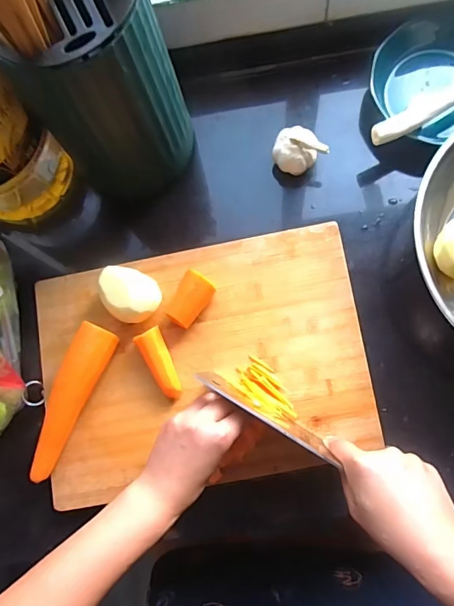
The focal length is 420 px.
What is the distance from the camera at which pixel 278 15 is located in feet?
1.79

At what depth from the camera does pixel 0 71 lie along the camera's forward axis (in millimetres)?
439

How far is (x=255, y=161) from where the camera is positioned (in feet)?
1.86

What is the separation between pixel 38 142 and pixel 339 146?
37.4cm

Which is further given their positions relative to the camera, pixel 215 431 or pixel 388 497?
pixel 215 431

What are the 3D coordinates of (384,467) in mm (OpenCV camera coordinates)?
(131, 137, 335)

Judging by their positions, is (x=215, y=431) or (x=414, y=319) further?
(x=414, y=319)

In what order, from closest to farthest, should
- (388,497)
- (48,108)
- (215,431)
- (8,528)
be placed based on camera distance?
(388,497)
(215,431)
(48,108)
(8,528)

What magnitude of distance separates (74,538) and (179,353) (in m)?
0.21

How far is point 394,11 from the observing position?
0.55m

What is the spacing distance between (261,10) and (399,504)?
1.826ft

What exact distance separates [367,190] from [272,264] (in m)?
0.16

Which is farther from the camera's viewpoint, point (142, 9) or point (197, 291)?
point (197, 291)

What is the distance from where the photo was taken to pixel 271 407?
0.45 meters

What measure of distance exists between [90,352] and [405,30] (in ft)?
1.70

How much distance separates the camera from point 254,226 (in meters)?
0.55

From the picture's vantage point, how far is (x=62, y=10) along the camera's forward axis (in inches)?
15.27

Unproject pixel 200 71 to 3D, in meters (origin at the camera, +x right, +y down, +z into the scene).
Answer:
(-0.032, -0.288, 0.570)

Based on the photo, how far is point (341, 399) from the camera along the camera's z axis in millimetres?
457

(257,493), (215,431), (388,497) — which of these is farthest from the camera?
(257,493)

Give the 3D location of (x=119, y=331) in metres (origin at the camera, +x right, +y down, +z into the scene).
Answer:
(-0.124, 0.035, 0.498)

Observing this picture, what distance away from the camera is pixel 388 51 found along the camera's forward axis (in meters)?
0.53

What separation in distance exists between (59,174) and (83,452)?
0.34m
